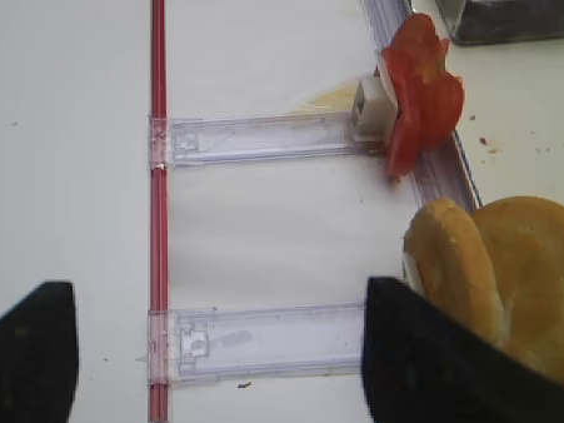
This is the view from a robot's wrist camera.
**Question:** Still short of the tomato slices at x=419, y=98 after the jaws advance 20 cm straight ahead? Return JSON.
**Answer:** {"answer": true}

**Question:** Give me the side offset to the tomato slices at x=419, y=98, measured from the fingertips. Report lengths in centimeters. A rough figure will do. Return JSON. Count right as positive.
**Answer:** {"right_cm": 12}

